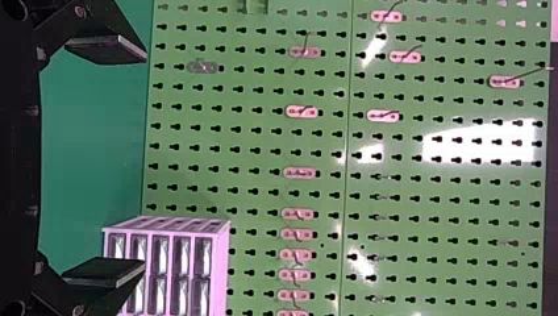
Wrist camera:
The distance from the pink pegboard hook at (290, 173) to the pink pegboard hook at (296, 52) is 0.30 metres.
